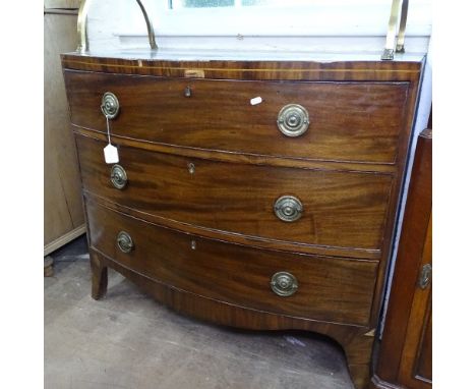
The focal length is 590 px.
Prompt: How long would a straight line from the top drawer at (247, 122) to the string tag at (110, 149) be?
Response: Roughly 49 centimetres

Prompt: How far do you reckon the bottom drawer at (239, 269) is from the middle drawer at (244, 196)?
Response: Roughly 24 centimetres

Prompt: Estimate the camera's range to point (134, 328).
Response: Roughly 211 centimetres

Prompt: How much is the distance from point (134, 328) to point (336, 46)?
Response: Roughly 120 centimetres

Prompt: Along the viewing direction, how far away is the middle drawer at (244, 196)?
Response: Roughly 164 centimetres

